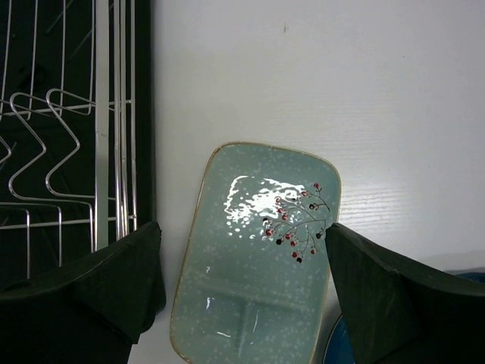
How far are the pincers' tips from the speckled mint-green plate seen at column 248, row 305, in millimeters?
It's 168 millimeters.
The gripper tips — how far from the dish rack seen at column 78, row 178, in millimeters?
That's about 234 millimeters.
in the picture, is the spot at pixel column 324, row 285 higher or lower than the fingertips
In the picture, the spot at pixel column 324, row 285 appears lower than the fingertips.
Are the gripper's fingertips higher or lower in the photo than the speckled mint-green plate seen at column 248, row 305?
The gripper's fingertips are higher in the photo.
